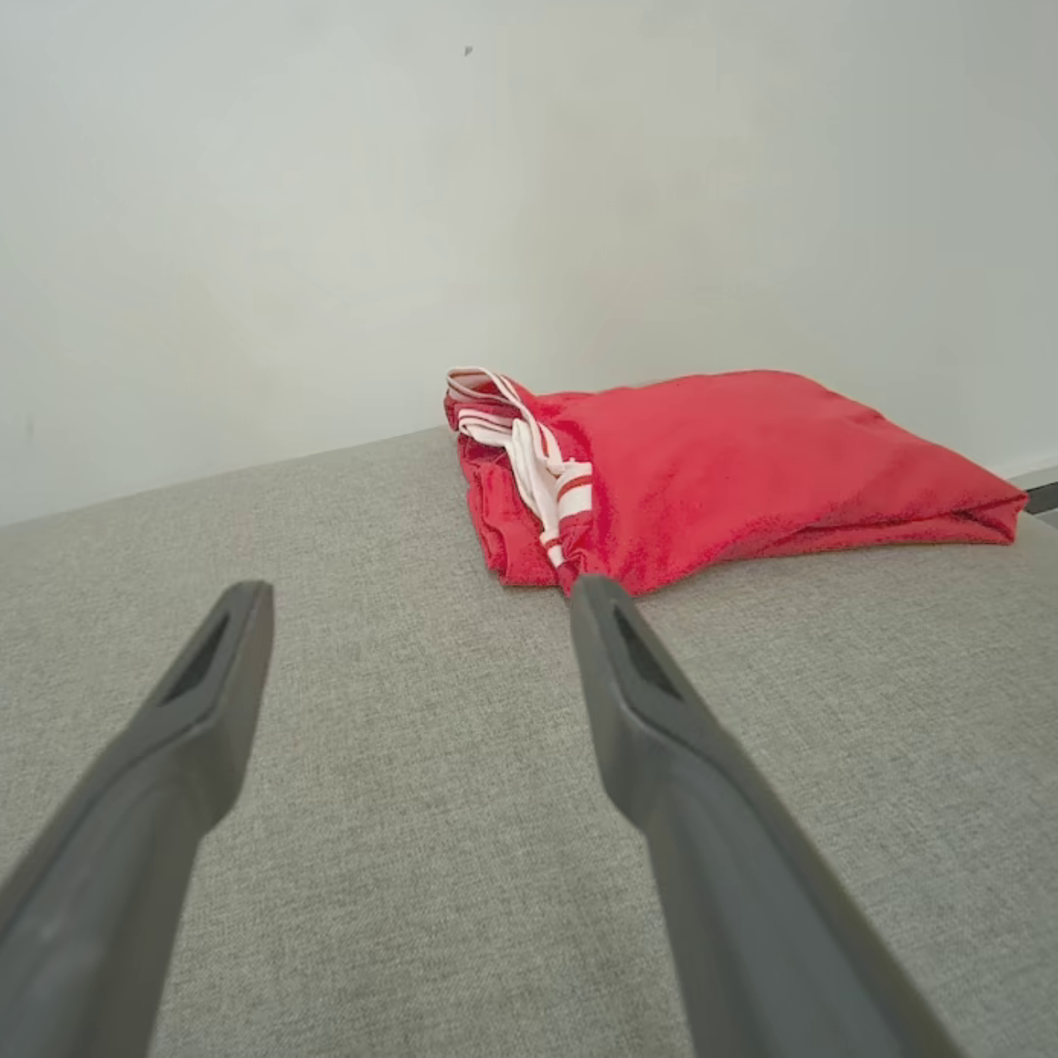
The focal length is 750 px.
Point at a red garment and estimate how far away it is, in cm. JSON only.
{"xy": [641, 484], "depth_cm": 28.4}
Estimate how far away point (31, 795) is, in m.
0.23
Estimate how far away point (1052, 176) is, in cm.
64.0
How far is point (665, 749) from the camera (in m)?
0.08
